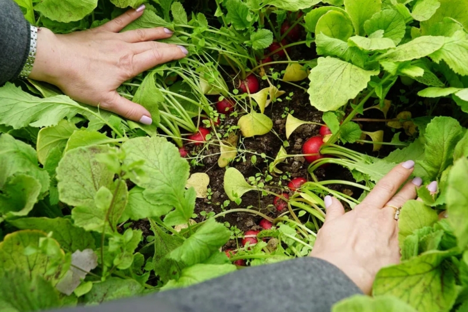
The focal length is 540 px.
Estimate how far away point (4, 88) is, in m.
0.572
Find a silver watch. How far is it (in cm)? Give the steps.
Position in the image: (31, 53)
Edges: (25, 78), (36, 27)
Apparent size = sqrt((36 - 25)^2 + (78 - 27)^2) = 52 px
Physical size: about 5.7 cm
Distance from the camera = focal length * physical size / apparent size = 540 * 5.7 / 52 = 59.2 cm
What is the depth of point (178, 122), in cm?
68.4
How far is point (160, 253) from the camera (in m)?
0.541
